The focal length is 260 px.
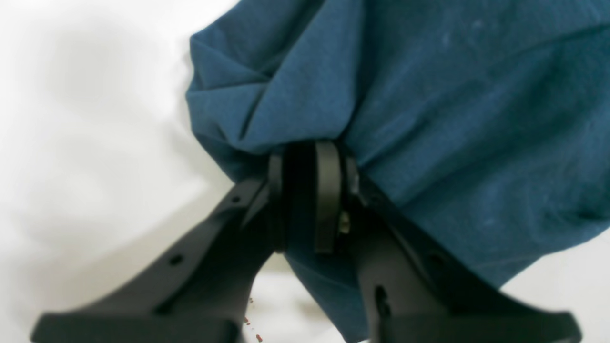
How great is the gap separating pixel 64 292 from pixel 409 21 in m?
0.215

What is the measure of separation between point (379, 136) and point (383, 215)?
0.042 m

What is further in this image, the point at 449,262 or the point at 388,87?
the point at 388,87

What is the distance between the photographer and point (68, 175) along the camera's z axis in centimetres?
12.3

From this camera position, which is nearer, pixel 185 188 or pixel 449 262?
pixel 449 262

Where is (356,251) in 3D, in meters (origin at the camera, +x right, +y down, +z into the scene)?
(0.016, 0.027, 0.091)

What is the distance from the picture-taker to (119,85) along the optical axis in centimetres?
11.2

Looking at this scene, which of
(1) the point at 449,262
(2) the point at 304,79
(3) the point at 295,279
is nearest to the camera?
(1) the point at 449,262

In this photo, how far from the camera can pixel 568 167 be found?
0.115 meters

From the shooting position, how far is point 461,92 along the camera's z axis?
0.357 ft

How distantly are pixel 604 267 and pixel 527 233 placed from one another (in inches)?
3.17

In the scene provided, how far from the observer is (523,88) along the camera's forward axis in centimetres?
11.0

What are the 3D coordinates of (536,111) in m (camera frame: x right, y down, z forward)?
(0.099, -0.027, 0.112)

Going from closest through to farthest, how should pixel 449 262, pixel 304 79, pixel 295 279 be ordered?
pixel 449 262 → pixel 304 79 → pixel 295 279

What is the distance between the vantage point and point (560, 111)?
0.357 feet

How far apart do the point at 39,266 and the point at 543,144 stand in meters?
0.253

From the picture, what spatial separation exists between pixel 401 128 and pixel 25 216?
7.40 inches

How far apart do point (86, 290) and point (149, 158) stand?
85 millimetres

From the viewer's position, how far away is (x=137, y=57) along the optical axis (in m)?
0.110

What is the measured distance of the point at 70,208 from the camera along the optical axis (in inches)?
4.97

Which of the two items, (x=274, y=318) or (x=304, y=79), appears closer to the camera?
(x=304, y=79)

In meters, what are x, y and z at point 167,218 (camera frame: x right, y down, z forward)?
(-0.070, 0.022, 0.127)

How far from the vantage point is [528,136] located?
0.372ft
